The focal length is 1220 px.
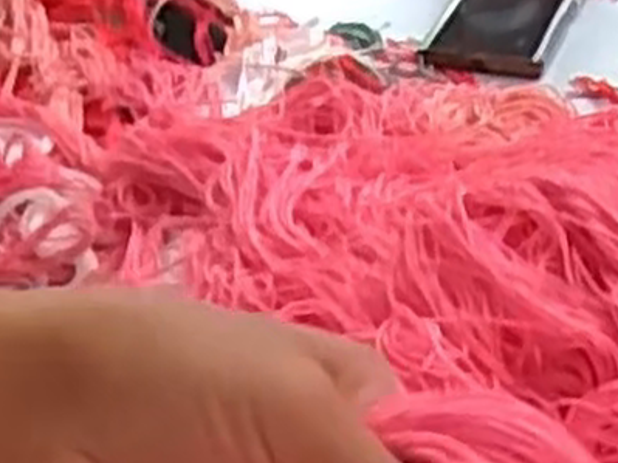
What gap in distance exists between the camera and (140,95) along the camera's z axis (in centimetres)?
60.8

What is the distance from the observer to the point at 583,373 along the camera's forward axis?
37.8cm

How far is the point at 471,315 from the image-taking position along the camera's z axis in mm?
364

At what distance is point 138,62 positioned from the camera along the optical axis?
0.636 metres

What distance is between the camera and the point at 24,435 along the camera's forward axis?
0.287 m

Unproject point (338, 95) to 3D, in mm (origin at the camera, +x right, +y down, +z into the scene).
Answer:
(13, -62, 554)

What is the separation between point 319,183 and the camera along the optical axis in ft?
1.581

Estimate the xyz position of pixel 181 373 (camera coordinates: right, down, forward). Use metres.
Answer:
(-0.028, 0.032, 0.283)

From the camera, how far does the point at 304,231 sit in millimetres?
444

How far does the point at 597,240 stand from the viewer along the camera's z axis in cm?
39.5

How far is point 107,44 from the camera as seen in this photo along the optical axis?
660mm

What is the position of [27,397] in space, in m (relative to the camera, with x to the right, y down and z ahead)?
(-0.062, 0.037, 0.286)
